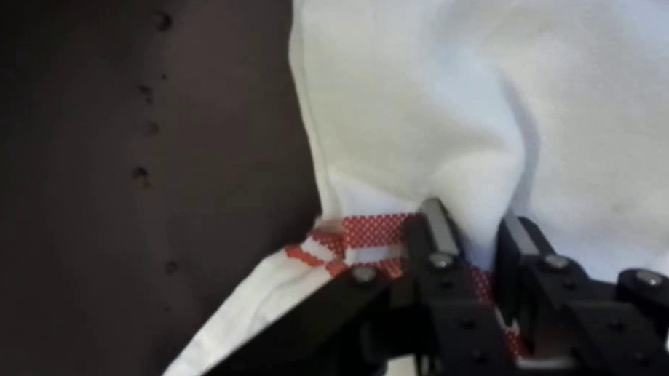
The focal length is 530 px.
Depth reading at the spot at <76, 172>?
Approx. 0.173 m.

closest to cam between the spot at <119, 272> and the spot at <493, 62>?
The spot at <493, 62>.

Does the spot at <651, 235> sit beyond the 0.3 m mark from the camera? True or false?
False.

